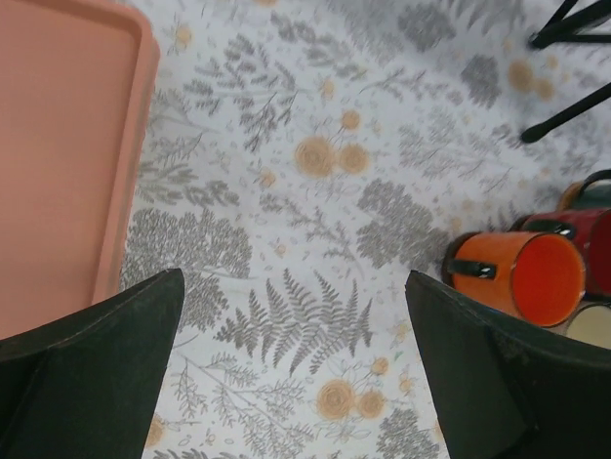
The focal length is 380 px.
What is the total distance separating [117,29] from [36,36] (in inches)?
2.28

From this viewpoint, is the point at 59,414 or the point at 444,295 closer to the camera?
the point at 59,414

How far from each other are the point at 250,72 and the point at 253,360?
0.863ft

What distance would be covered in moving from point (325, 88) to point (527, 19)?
291mm

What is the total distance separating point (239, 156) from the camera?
0.34 metres

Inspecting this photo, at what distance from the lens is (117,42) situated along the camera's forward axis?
0.981 ft

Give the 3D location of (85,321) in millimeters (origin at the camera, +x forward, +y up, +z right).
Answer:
(90, -22, -53)

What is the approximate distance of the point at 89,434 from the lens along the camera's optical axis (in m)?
0.08

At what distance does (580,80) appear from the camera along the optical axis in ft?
1.63

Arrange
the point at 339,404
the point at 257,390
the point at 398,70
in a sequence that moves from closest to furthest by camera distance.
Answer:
the point at 257,390
the point at 339,404
the point at 398,70

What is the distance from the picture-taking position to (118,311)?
9.8 cm

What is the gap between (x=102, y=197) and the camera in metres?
0.30

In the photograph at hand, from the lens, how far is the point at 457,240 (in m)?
0.42

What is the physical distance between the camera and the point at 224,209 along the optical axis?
13.40 inches

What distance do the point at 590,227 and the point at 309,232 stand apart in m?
0.27

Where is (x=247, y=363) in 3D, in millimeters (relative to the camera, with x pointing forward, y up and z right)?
(346, -122, -53)

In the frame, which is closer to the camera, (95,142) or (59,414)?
(59,414)

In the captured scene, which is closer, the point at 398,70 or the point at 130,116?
the point at 130,116

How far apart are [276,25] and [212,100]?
97mm

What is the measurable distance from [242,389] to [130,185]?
0.20 meters

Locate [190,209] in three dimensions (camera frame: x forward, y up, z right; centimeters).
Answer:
(33.0, 1.7, -9.9)

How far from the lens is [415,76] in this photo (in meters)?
0.41

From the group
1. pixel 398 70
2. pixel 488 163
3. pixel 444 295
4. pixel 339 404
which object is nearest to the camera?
pixel 444 295
